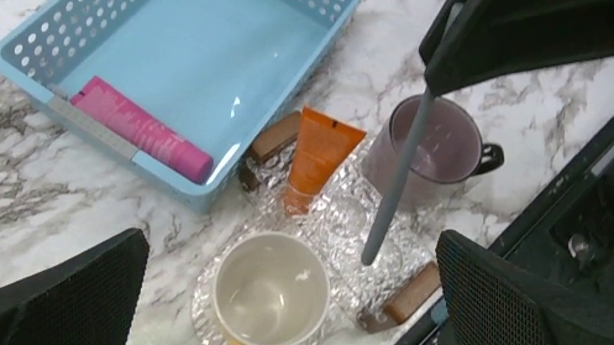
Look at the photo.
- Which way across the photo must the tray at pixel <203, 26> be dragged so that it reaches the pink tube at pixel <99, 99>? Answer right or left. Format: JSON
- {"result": "left"}
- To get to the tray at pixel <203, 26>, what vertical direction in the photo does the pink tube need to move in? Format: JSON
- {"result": "up"}
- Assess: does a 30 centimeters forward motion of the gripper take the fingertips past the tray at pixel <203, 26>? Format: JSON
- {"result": false}
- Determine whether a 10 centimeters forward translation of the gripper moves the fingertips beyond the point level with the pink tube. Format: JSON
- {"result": false}
